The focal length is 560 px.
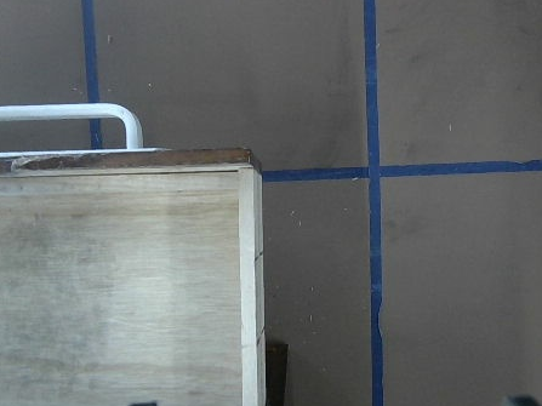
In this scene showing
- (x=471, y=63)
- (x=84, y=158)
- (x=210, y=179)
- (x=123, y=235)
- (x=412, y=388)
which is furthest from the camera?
(x=412, y=388)

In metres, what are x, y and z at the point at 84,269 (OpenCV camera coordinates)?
(-0.130, 0.046, 0.395)

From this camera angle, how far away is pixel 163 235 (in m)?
0.390

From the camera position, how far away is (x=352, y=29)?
481 mm

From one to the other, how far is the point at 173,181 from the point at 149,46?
0.577ft

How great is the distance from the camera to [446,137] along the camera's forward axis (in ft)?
1.593

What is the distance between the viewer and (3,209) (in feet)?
1.312

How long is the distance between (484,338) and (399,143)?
7.56 inches

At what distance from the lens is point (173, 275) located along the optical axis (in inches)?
15.34

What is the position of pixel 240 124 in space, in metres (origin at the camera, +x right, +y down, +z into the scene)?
(-0.026, -0.069, 0.495)

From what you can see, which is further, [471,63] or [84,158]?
[471,63]

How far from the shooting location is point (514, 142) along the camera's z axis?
19.00 inches

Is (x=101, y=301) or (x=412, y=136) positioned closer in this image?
(x=101, y=301)

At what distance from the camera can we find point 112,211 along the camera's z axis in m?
0.393

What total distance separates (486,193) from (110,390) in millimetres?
344

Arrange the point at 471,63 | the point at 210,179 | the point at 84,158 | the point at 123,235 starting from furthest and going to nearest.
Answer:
the point at 471,63, the point at 123,235, the point at 210,179, the point at 84,158

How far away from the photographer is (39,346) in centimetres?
39.6

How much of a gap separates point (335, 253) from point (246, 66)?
18.2cm

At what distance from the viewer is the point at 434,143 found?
48.7 cm

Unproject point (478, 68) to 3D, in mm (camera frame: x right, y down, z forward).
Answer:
(177, -115, 478)

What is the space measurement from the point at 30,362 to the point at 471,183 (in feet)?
1.238

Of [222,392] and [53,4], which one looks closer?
[222,392]

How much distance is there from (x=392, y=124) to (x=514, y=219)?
13.7cm
